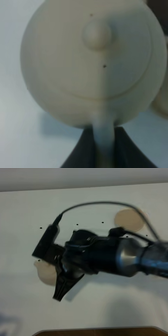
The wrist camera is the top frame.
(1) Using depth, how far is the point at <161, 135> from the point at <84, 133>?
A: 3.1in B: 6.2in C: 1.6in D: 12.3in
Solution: B
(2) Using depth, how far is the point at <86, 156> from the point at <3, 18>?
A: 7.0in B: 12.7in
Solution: A
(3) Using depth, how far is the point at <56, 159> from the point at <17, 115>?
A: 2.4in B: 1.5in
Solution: A
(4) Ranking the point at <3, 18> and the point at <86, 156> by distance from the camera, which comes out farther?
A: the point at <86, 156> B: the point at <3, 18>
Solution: B
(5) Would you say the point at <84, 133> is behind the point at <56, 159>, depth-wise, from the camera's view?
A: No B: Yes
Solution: A
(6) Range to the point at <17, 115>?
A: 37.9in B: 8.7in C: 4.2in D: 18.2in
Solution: B
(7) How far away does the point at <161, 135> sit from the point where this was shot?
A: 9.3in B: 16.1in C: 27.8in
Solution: A
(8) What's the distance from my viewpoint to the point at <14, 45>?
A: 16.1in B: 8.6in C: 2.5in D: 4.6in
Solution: B
